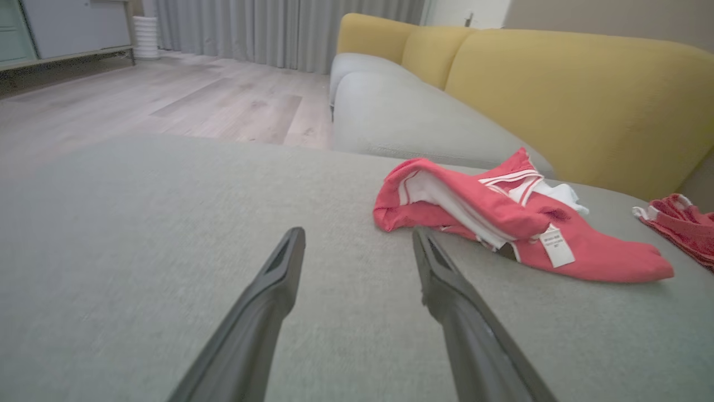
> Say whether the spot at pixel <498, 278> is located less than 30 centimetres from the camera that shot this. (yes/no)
yes
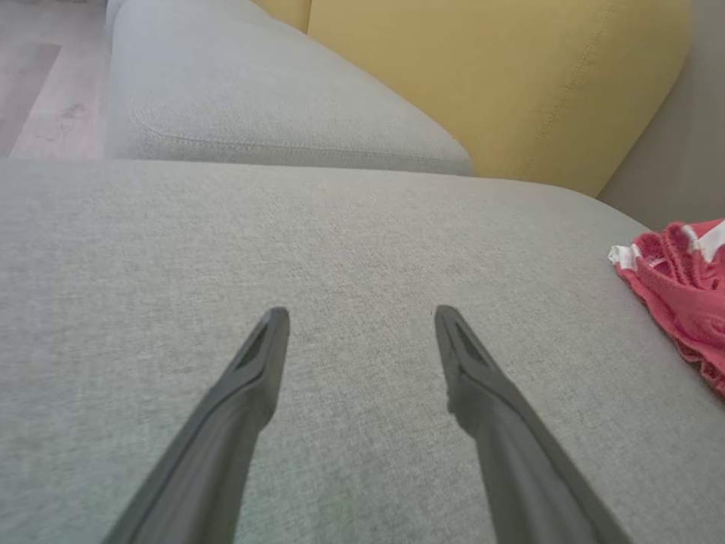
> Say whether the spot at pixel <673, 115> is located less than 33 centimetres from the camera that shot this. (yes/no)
no
